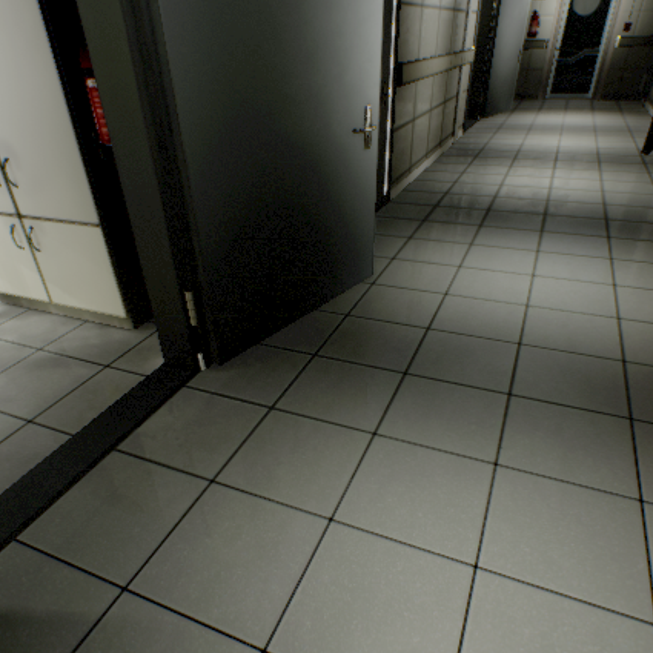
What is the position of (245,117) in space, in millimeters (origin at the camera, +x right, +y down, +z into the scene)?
(-359, -889, 2258)

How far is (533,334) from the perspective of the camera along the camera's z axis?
2.82 m

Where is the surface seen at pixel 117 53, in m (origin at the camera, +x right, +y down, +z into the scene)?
(-0.76, -0.97, 1.89)

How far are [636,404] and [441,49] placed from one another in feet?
17.8

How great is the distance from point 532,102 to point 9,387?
42.8ft

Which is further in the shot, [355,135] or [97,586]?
[355,135]

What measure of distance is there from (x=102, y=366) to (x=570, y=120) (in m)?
9.90

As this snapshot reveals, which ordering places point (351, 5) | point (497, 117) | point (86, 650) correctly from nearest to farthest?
point (86, 650), point (351, 5), point (497, 117)

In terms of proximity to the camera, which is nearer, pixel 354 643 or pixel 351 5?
pixel 354 643

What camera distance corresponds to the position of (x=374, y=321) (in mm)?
2986

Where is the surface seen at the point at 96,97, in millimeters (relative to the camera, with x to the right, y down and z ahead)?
(-954, -925, 2130)

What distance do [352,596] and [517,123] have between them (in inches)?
390

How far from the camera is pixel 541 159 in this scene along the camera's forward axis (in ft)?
22.6

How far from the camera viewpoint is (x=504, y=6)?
939 cm

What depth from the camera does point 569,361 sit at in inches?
101

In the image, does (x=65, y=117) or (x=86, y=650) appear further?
(x=65, y=117)

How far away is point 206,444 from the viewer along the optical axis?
2038 millimetres

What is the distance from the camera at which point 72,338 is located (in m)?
2.88

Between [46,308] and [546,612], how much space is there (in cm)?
320

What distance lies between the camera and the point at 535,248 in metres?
4.01

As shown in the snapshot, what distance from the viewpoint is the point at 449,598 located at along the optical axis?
1412 millimetres

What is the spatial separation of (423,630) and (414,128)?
541 centimetres

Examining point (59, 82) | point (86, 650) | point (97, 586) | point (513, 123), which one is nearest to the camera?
point (86, 650)
